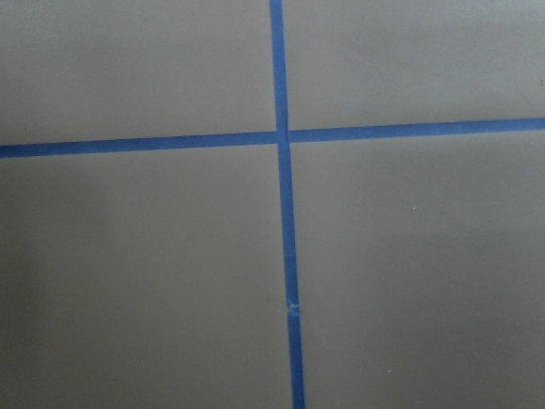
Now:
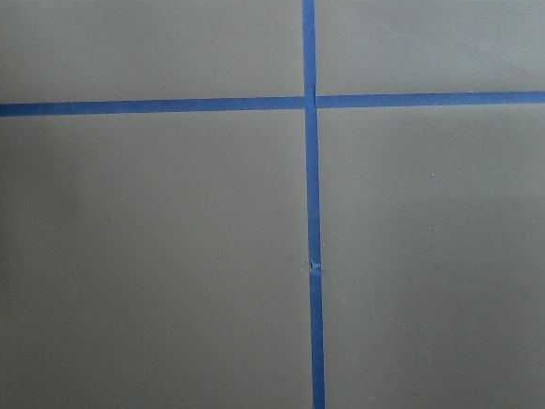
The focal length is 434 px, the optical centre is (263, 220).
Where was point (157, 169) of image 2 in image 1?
[127, 210]
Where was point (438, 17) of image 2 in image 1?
[413, 45]
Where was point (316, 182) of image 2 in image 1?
[292, 219]
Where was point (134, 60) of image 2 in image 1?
[103, 99]
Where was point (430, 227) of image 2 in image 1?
[413, 263]
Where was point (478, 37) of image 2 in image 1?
[456, 65]
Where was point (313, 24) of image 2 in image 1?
[283, 58]
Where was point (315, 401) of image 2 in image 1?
out of view
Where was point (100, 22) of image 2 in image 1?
[68, 63]
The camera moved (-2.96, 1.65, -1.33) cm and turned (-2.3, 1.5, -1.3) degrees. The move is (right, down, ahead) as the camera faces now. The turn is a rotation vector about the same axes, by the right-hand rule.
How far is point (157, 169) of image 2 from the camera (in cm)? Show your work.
Match in image 1: (127, 210)
Lens distortion: small
Corrected for the turn = (127, 210) rotated by (2.3, -1.5, 1.3) degrees = (115, 189)
Parallax in x = 115 - 157 = -42 px
Pixels from centre = 115 - 263 = -148 px
Depth = (focal length * move right - pixels from centre * move ahead) / parallax = (434 * (-2.96) - (-148) * (-1.33)) / (-42) = (-1284.64 - 196.84) / (-42) = -1481.48 / (-42) = 35.3 cm
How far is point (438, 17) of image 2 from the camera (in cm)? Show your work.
Match in image 1: (413, 45)
Lens distortion: small
Corrected for the turn = (413, 45) rotated by (2.3, -1.5, 1.3) degrees = (407, 29)
Parallax in x = 407 - 438 = -31 px
Pixels from centre = 407 - 263 = 144 px
Depth = (focal length * move right - pixels from centre * move ahead) / parallax = (434 * (-2.96) - 144 * (-1.33)) / (-31) = (-1284.64 - (-191.52)) / (-31) = -1093.12 / (-31) = 35.3 cm
